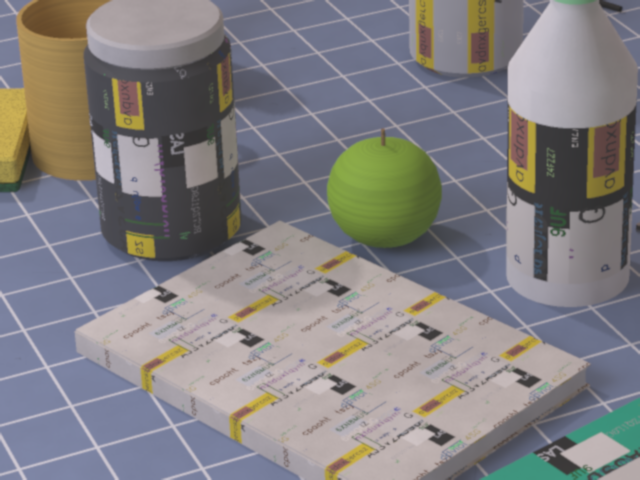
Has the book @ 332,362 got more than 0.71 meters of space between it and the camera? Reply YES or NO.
YES

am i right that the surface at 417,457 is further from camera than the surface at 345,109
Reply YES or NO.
NO

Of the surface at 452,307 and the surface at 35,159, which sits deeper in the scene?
surface at 35,159

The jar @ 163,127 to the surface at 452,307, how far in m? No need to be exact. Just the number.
0.2

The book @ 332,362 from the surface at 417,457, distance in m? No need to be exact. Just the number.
0.1

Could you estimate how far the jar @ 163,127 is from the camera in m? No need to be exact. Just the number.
1.2

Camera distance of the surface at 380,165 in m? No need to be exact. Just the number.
1.2

